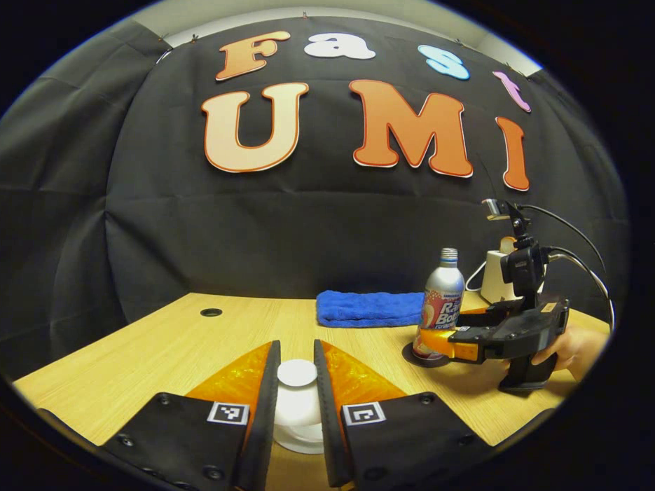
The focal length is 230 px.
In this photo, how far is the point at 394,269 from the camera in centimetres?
60.8

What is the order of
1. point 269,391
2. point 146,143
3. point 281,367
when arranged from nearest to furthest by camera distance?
point 269,391
point 281,367
point 146,143

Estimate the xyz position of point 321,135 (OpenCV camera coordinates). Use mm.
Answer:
(-6, -334, 536)

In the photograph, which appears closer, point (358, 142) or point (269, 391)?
point (269, 391)

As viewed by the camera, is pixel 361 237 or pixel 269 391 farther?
pixel 361 237

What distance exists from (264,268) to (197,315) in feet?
0.780

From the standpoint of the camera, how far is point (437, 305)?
0.287 meters

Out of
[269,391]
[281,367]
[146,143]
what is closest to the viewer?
[269,391]

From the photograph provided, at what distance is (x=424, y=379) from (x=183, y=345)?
40.6cm

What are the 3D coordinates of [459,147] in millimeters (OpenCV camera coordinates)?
(402, -323, 520)

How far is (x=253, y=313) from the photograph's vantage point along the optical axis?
50.5cm

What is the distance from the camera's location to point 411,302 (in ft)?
1.748

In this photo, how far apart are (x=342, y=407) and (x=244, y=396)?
0.041 m

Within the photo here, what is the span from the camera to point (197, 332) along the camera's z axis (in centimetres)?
36.3

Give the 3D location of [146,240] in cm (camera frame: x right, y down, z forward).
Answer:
(-53.9, -2.1, 51.2)

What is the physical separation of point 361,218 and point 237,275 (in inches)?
15.40

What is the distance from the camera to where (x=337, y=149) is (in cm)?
54.3

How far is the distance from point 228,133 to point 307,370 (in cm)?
66.4

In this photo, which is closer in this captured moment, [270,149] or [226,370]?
[226,370]

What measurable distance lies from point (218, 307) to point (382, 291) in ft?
1.503

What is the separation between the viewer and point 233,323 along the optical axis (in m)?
0.438

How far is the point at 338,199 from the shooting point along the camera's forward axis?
1.874 ft

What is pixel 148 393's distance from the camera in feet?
0.491
